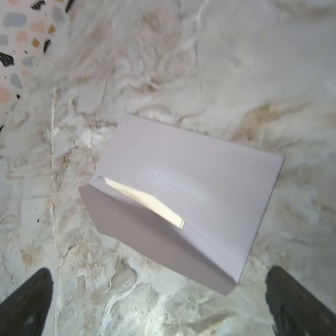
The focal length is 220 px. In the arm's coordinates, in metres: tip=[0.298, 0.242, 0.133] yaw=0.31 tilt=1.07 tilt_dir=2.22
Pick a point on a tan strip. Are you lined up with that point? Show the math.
Tan strip: pixel (144, 201)
Spot straight below the gripper: (230, 280)
Gap right in the picture ≈ -0.087 m
Gap up in the picture ≈ 0.077 m
Picture right, in the arm's axes = (cos(yaw), sin(yaw)) = (cos(0.31), sin(0.31)) = (0.952, 0.305)
Picture up, in the arm's axes = (-sin(yaw), cos(yaw)) = (-0.305, 0.952)
Move = gap right × picture right + gap up × picture up = -0.087 × (0.952, 0.305) + 0.077 × (-0.305, 0.952) = (-0.106, 0.047) m
New position = tip + move = (0.298, 0.242) + (-0.106, 0.047) = (0.192, 0.289) m
Distance to move = √((-0.106)² + 0.047²) = 0.116 m
Lined up (within 0.02 m)? 0.116 ≥ 0.02, so no
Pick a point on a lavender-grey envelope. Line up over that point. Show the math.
Lavender-grey envelope: pixel (189, 169)
Spot straight below the gripper: (230, 280)
Gap right in the picture ≈ -0.026 m
Gap up in the picture ≈ 0.101 m
Picture right, in the arm's axes = (cos(yaw), sin(yaw)) = (cos(0.31), sin(0.31)) = (0.952, 0.305)
Picture up, in the arm's axes = (-sin(yaw), cos(yaw)) = (-0.305, 0.952)
Move = gap right × picture right + gap up × picture up = -0.026 × (0.952, 0.305) + 0.101 × (-0.305, 0.952) = (-0.056, 0.088) m
New position = tip + move = (0.298, 0.242) + (-0.056, 0.088) = (0.242, 0.330) m
Distance to move = √((-0.056)² + 0.088²) = 0.104 m
Already lined up (within 0.02 m)? 0.104 ≥ 0.02, so no
